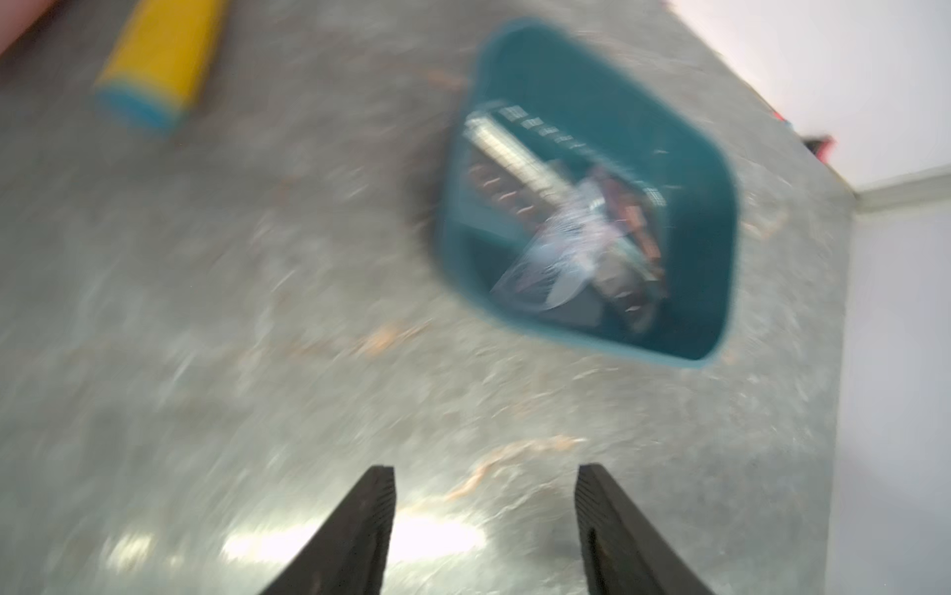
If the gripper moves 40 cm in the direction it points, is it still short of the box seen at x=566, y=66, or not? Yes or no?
no

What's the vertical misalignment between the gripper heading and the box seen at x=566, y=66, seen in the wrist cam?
up by 11.2 cm

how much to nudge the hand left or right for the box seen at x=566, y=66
right by 5.6 cm

